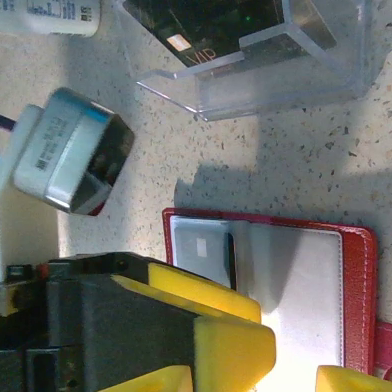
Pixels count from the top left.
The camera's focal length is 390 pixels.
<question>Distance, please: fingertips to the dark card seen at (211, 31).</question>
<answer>Around 0.151 metres.</answer>
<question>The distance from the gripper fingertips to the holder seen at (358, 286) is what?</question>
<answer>Around 0.085 metres.</answer>
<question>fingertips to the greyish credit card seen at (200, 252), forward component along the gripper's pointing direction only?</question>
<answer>Around 0.136 metres.</answer>
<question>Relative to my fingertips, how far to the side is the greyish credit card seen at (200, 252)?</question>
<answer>Left 0.030 metres.</answer>
